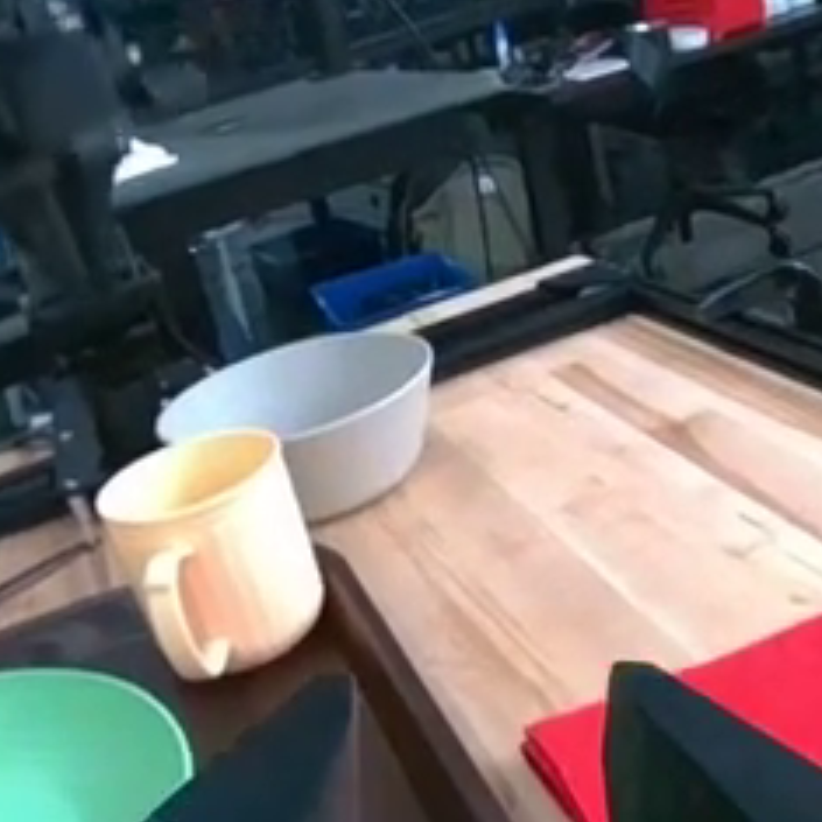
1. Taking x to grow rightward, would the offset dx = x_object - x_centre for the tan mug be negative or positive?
negative
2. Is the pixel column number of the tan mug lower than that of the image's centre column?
yes
